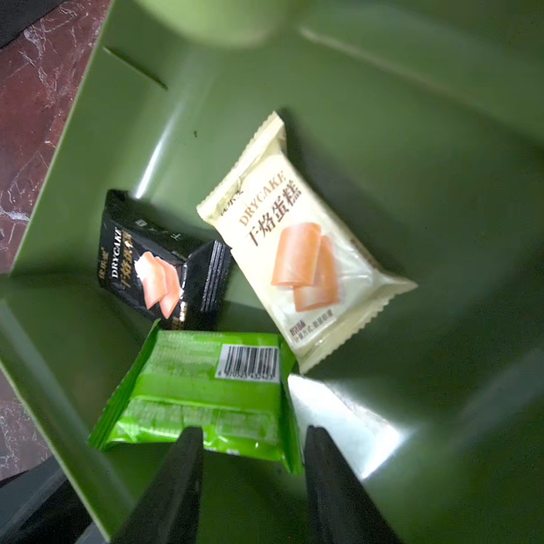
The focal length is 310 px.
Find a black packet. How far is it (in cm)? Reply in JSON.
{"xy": [153, 264], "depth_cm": 14.6}
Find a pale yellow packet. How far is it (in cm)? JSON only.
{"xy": [298, 255], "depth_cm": 12.0}
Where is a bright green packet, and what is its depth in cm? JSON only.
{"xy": [201, 391], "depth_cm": 11.8}
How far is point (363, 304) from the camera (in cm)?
11.2
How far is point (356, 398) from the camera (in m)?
0.13
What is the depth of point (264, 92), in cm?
13.5
